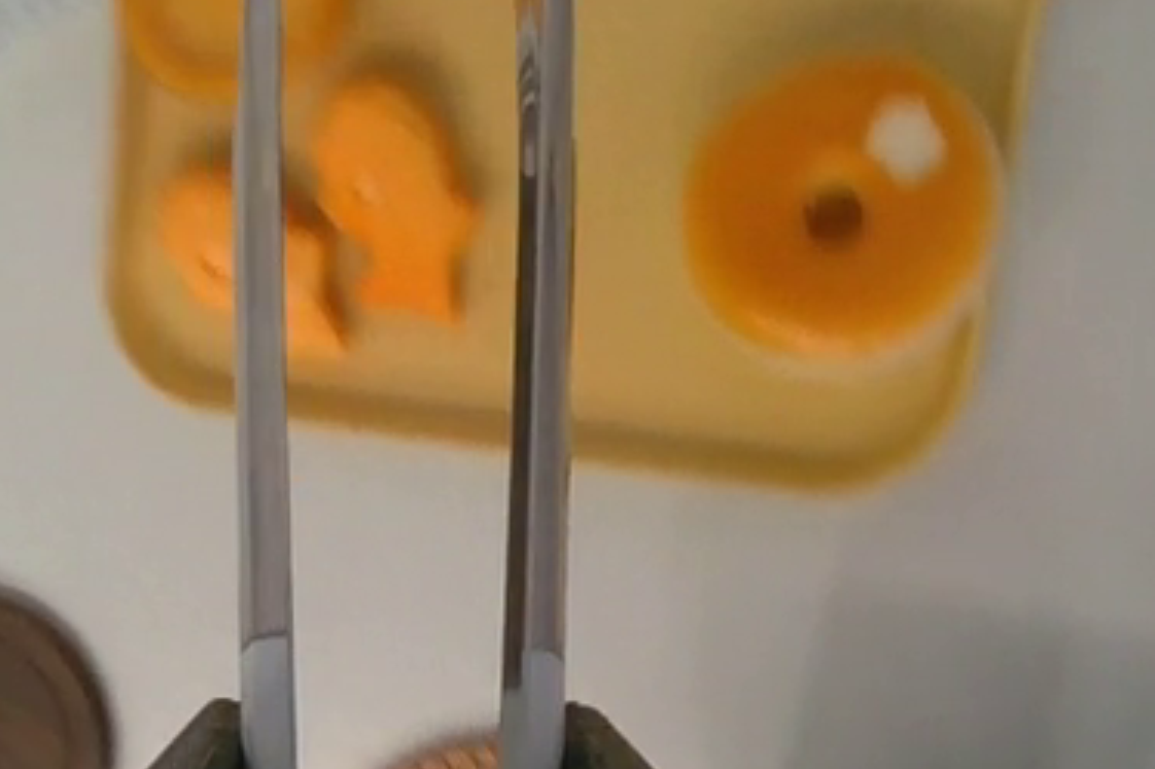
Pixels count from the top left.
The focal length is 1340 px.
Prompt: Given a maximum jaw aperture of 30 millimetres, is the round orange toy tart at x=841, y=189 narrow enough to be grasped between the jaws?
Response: no

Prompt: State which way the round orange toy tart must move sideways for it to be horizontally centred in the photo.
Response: left

